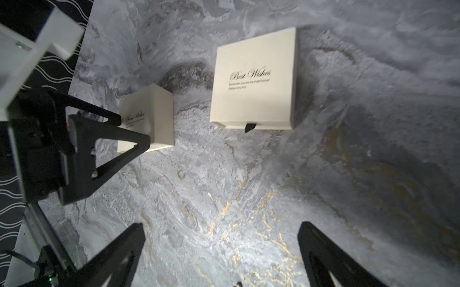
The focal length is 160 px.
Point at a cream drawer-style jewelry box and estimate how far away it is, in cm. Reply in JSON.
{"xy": [256, 63], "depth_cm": 15.4}
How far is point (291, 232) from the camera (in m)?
0.15
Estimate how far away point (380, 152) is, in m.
0.13
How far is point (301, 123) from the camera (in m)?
0.16
